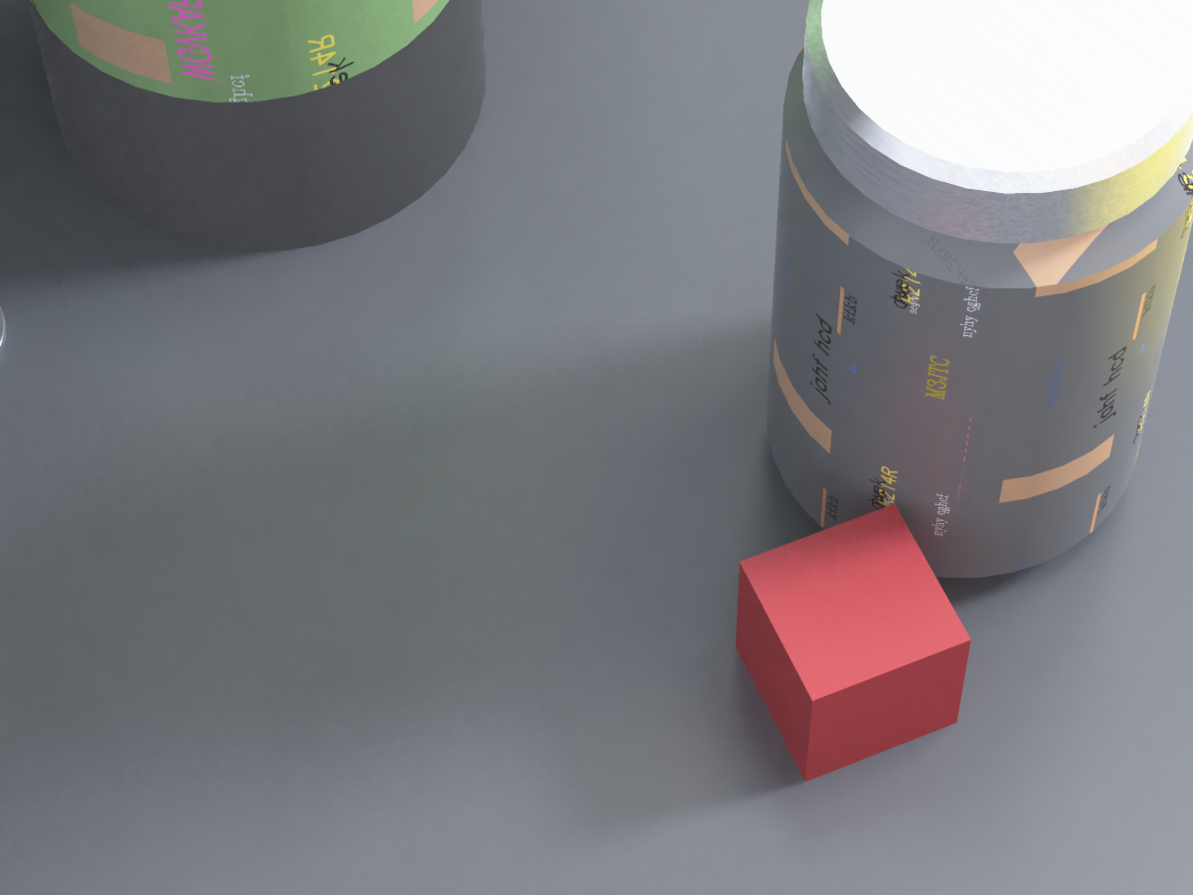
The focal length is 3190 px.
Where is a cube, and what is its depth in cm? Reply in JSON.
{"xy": [850, 641], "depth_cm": 47.0}
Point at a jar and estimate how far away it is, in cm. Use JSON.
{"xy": [977, 264], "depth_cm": 43.4}
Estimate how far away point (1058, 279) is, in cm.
43.4
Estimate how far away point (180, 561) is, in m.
0.509
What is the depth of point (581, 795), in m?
0.485
